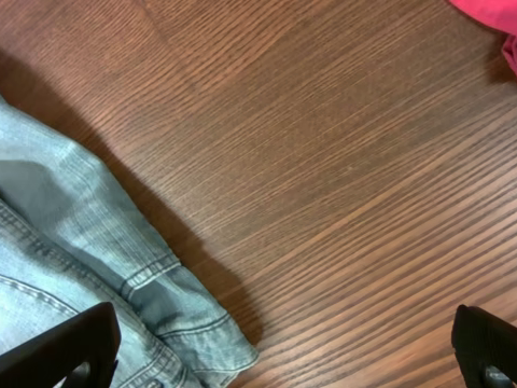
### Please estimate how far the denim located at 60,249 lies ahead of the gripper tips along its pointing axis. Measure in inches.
5.0 inches

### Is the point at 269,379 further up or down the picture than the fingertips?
down

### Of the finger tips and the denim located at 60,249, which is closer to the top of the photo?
the denim located at 60,249

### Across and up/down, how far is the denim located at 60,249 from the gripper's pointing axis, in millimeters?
159 millimeters to the left and 62 millimeters down

